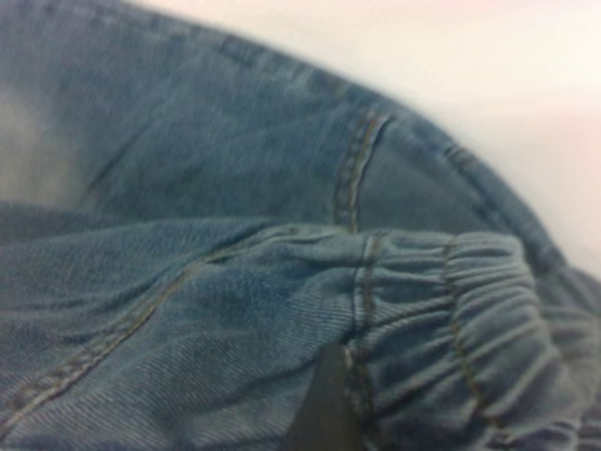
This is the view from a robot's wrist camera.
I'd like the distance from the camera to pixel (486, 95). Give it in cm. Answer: 23.9 cm
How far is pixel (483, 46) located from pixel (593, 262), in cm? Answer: 10.0 cm
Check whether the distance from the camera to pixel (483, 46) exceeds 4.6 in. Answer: yes
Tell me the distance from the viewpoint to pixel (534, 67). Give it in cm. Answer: 23.3 cm
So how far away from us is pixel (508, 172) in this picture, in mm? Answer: 230 mm
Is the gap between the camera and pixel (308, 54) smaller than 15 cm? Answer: no
